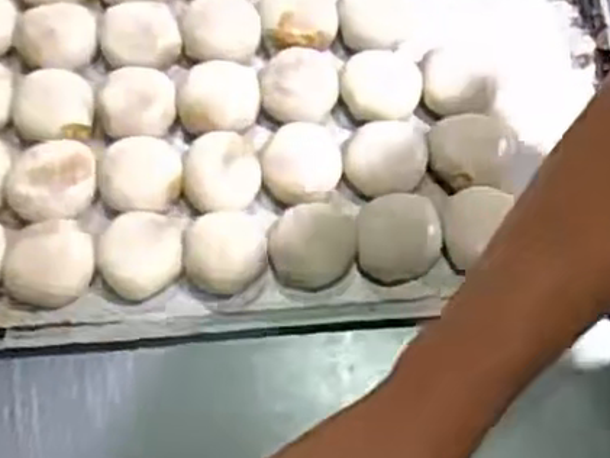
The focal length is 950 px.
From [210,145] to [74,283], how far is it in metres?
0.115

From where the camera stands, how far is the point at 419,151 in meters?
0.582

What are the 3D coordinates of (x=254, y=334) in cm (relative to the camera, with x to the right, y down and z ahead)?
(-3.0, 6.1, 55.7)

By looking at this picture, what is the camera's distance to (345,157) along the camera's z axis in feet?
1.903

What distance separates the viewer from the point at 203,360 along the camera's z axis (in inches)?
21.83

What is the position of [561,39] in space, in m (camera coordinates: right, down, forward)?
(0.167, -0.123, 0.614)

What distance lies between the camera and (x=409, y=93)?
0.587 metres

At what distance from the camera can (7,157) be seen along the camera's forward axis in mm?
570

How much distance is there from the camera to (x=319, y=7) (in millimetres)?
626

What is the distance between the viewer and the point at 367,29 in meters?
0.599

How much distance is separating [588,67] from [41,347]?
0.383m

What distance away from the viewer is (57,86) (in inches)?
23.13

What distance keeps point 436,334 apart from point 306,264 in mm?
141

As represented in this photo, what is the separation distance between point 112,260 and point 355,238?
0.144 metres

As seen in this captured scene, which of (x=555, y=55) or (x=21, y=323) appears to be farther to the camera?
(x=555, y=55)

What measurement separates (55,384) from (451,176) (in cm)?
26.1

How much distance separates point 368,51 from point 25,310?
260 mm

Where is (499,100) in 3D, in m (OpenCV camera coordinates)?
(0.121, -0.080, 0.588)

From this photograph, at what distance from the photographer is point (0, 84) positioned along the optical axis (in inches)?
23.02
